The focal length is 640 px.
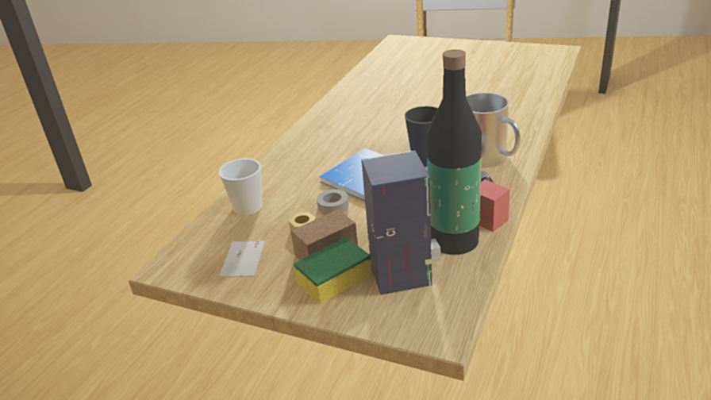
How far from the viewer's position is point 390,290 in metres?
0.898

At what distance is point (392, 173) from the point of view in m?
0.821

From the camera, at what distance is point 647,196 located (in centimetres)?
250.9

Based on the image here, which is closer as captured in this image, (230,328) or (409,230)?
(409,230)

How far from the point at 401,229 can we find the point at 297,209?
0.993ft

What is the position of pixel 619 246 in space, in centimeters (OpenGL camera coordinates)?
(93.3, -16.4, -226.8)

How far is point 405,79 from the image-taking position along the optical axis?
1.533 metres

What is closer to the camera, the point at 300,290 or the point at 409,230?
the point at 409,230

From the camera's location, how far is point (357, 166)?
3.879ft

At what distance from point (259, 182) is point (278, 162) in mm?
173

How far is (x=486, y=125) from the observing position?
3.664ft

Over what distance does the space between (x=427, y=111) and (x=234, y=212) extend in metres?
0.396

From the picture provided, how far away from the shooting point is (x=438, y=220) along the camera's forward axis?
939 mm

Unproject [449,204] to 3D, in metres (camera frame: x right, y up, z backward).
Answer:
(0.134, -0.006, -0.912)

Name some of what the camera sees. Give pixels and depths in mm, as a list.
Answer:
- bottle (455, 163): 874 mm
- sponge (332, 269): 896 mm
- box (322, 233): 951 mm

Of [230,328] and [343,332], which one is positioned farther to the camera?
[230,328]

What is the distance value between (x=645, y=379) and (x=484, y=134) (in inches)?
41.84

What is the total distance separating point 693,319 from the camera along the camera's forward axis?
1948mm
